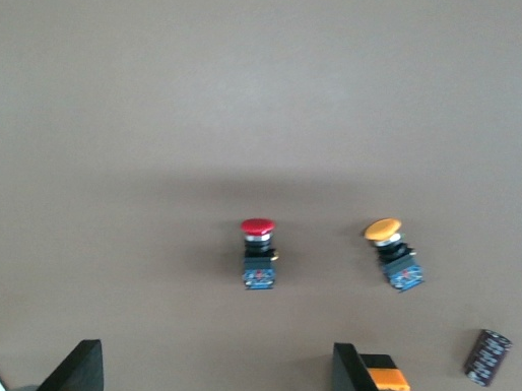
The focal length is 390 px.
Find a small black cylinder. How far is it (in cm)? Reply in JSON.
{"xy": [488, 355], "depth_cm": 46.4}
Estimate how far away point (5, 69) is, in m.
0.44
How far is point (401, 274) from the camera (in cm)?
44.5
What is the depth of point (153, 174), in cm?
46.0
